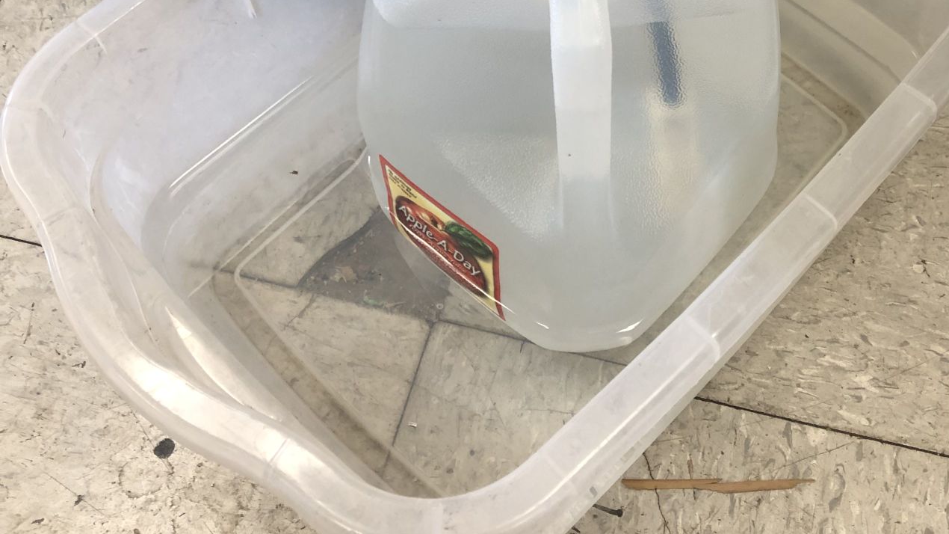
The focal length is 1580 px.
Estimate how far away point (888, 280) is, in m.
0.783
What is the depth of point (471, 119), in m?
0.701
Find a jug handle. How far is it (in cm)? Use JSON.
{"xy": [582, 78], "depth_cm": 66.2}
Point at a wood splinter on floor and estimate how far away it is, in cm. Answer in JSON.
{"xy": [717, 484], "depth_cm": 72.1}
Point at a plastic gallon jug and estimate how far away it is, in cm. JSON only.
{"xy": [573, 74], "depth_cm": 66.2}
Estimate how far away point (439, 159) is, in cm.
71.6
